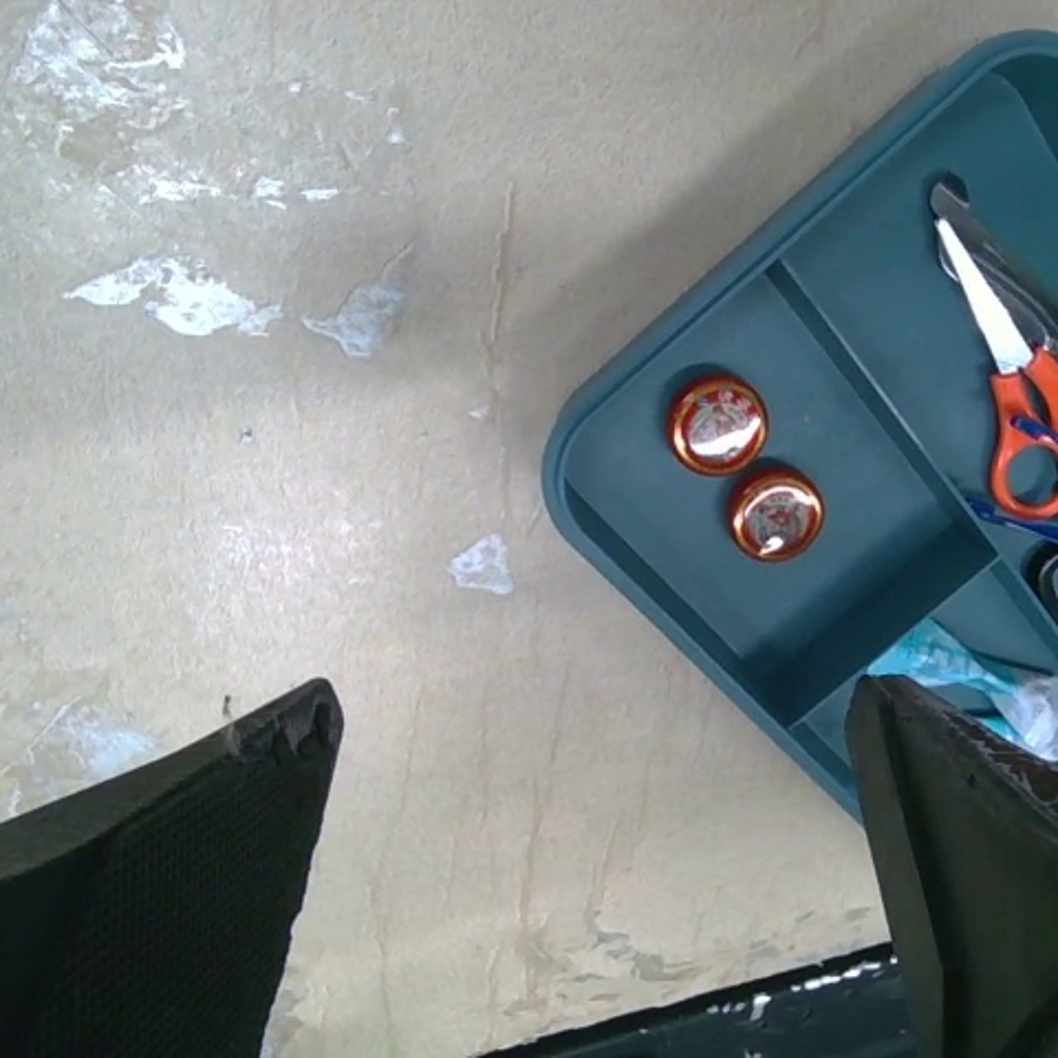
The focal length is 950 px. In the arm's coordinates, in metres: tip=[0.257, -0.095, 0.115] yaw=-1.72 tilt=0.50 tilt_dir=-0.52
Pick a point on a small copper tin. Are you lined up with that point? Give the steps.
Small copper tin: at (715, 419)
Where the gripper would land: (557, 511)
Error right in the picture ≈ 0.040 m
Error up in the picture ≈ 0.019 m
Picture right, in the arm's axes = (cos(yaw), sin(yaw)) = (cos(-1.72), sin(-1.72)) = (-0.149, -0.989)
Picture up, in the arm's axes = (-sin(yaw), cos(yaw)) = (0.989, -0.149)
Move = error right × picture right + error up × picture up = 0.040 × (-0.149, -0.989) + 0.019 × (0.989, -0.149) = (0.013, -0.042) m
Target = tip + move = (0.257, -0.095) + (0.013, -0.042) = (0.270, -0.137) m
Length of the move = √(0.013² + (-0.042)²) = 0.044 m
Lined up (within 0.02 m)? 0.044 ≥ 0.02, so no
